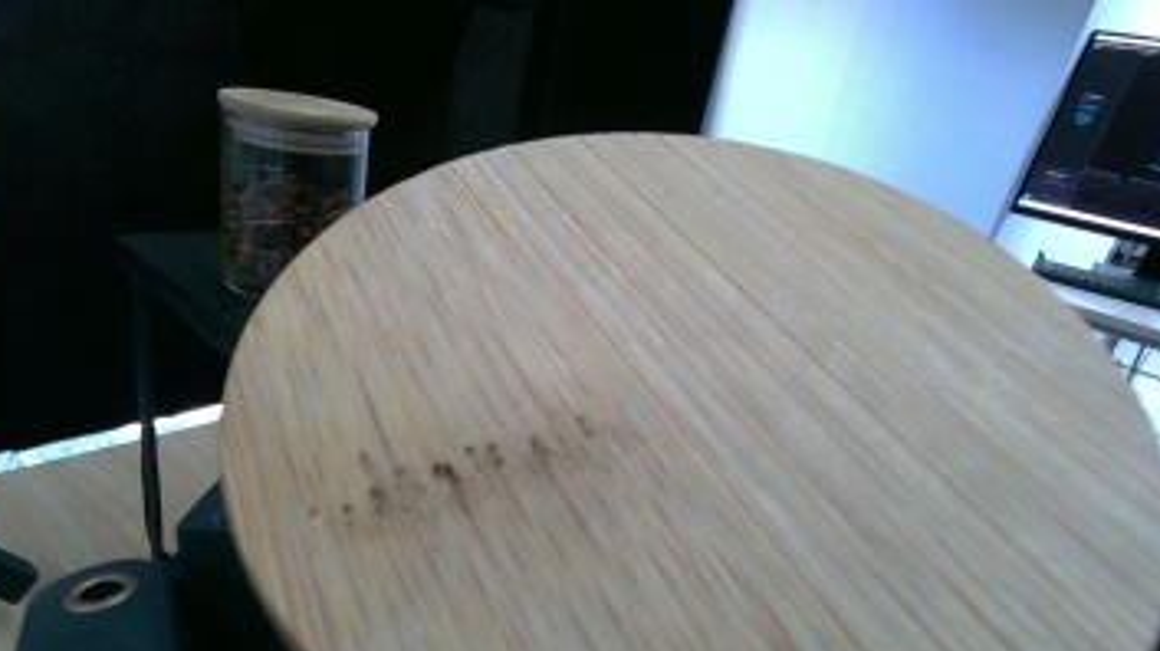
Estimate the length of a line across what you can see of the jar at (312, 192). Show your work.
Physical size: about 6.1 cm
Opposite edges: (221, 192), (363, 192)
Size in the image = 363 - 221 = 142 px
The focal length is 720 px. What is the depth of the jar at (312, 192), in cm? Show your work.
Distance from the camera = focal length * physical size / size in the image = 720 * 6.1 / 142 = 30.9 cm
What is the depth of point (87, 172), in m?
1.114
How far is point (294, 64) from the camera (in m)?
1.261
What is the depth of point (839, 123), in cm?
161.2
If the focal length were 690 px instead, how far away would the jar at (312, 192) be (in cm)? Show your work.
Distance from the camera = focal length * physical size / size in the image = 690 * 6.1 / 142 = 29.6 cm
